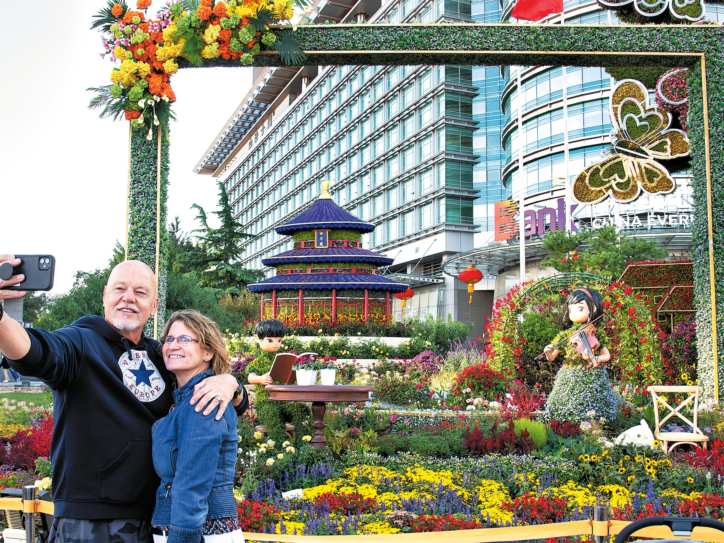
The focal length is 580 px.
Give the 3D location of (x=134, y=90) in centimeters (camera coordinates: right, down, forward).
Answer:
(-330, -263, 830)

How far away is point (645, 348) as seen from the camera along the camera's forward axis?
1135 cm

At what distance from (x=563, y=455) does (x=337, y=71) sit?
173ft

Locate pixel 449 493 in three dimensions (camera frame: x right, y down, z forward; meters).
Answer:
(0.81, 2.06, 5.38)

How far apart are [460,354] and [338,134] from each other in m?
41.6

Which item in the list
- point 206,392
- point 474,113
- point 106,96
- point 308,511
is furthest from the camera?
point 474,113

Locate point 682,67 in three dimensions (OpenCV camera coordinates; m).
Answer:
(5.30, -3.38, 9.75)

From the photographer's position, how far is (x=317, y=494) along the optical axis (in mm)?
5377

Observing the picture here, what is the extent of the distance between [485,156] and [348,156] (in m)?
15.8

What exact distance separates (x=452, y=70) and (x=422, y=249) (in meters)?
12.8

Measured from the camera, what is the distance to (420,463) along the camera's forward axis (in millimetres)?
6507

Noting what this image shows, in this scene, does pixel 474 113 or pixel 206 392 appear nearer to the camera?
pixel 206 392

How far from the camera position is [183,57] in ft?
28.3

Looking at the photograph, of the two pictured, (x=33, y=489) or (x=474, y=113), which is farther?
(x=474, y=113)

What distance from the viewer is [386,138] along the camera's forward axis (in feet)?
155

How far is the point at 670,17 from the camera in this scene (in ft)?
35.2

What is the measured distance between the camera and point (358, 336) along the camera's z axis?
21834 millimetres

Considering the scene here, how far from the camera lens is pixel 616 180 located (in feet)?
44.9

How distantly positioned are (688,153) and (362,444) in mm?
8862

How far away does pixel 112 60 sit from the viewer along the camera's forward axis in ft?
27.6

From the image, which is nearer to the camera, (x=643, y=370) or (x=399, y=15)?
(x=643, y=370)

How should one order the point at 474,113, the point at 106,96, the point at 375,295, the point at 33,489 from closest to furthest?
the point at 33,489
the point at 106,96
the point at 375,295
the point at 474,113

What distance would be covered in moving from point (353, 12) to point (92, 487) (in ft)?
185
